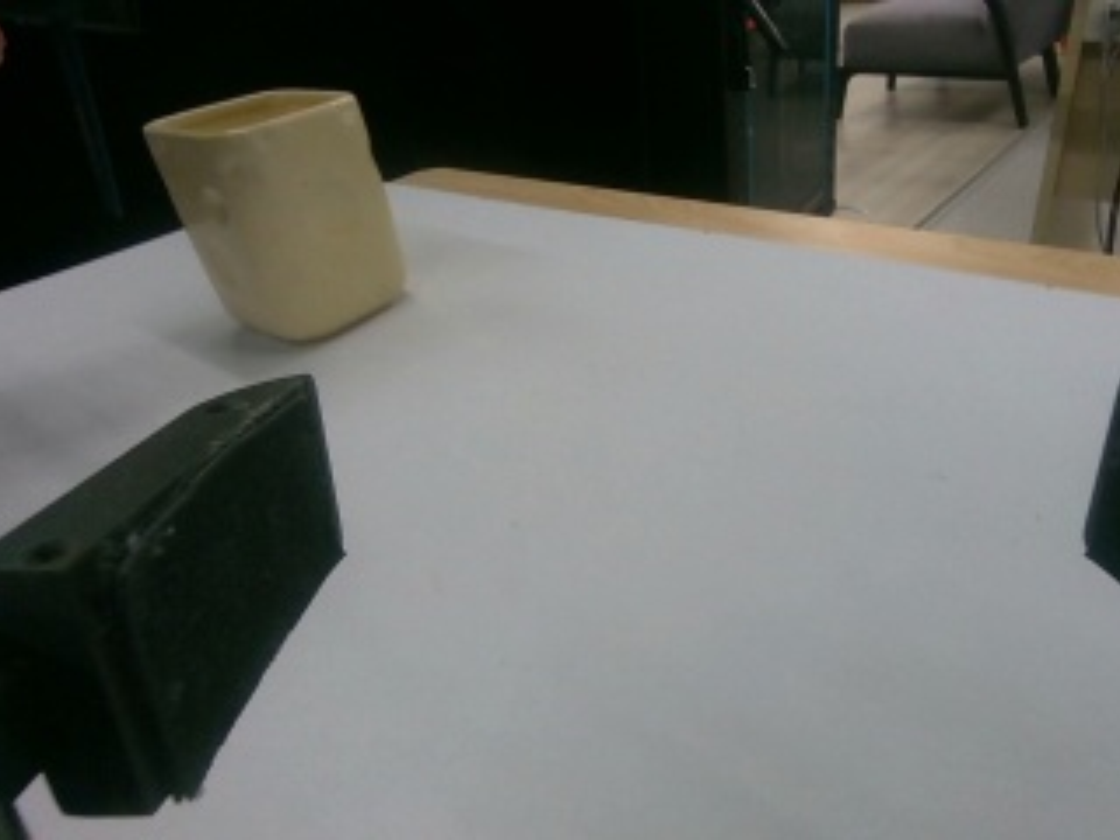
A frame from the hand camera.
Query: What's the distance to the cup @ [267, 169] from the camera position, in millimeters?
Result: 351 mm
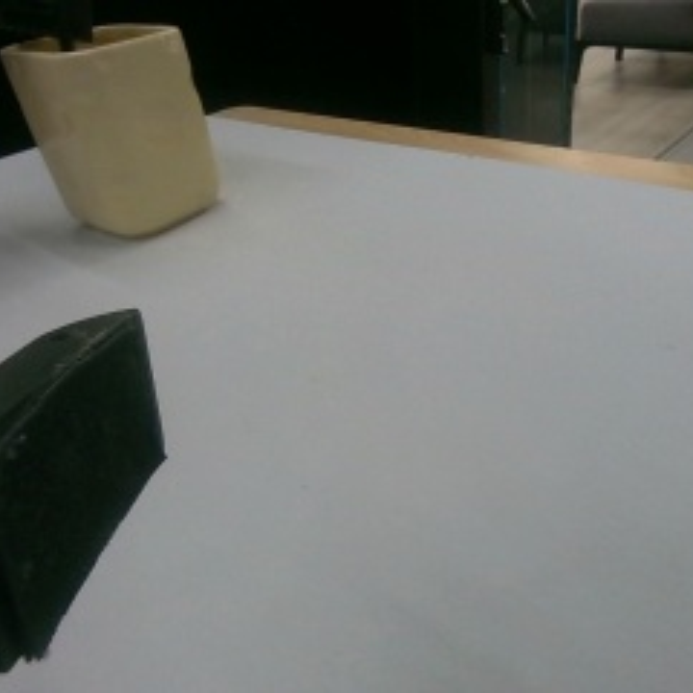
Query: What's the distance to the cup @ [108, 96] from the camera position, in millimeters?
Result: 346 mm
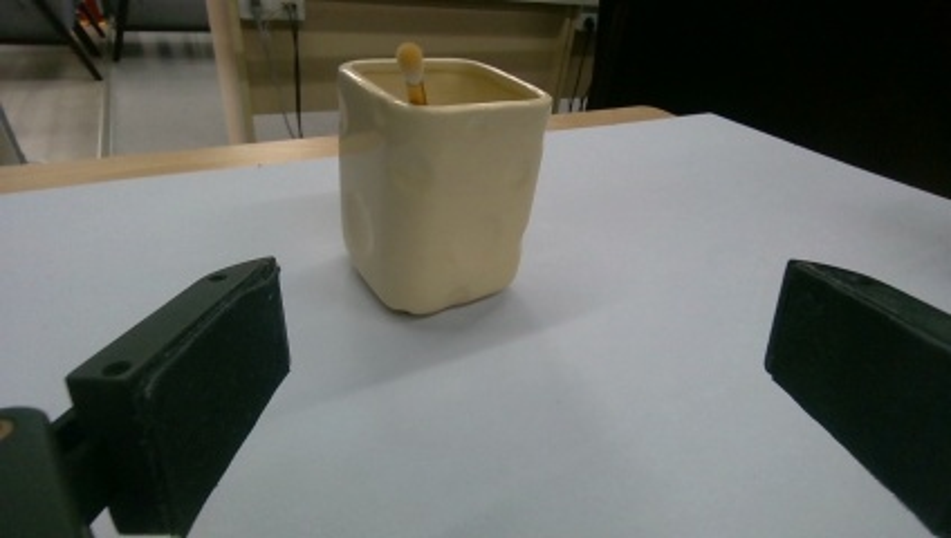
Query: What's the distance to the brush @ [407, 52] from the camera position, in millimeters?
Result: 172 mm
